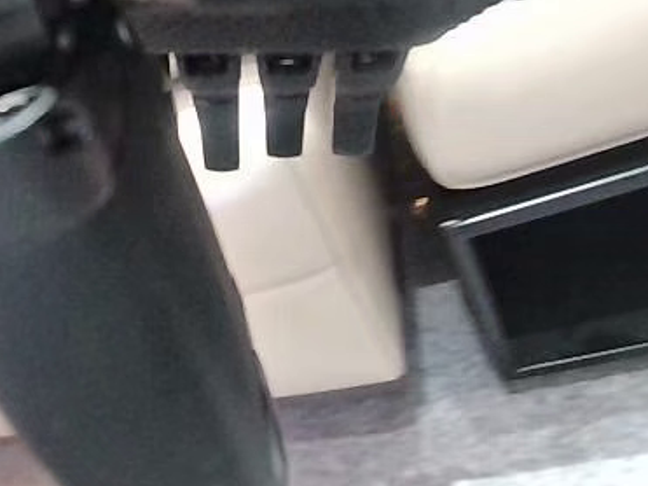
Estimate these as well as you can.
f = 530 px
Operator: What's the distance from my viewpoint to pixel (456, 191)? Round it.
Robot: 47 centimeters
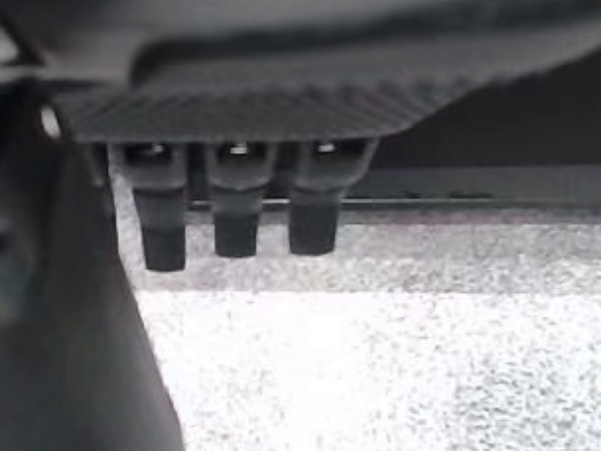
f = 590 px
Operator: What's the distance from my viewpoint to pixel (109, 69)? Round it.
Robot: 6 centimeters
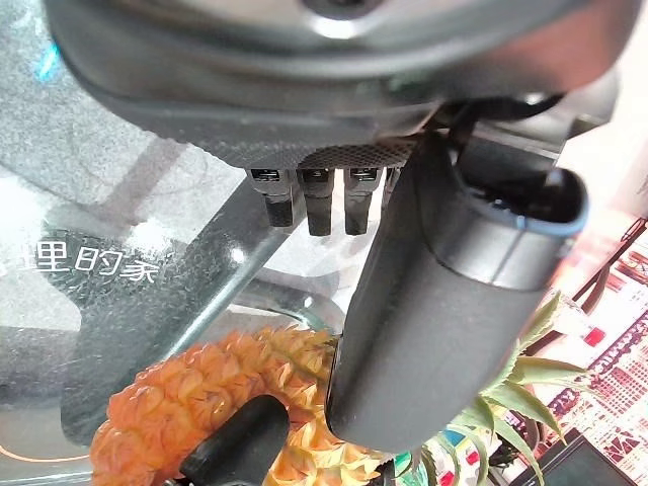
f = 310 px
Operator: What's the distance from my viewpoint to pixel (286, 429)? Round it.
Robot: 12 centimeters
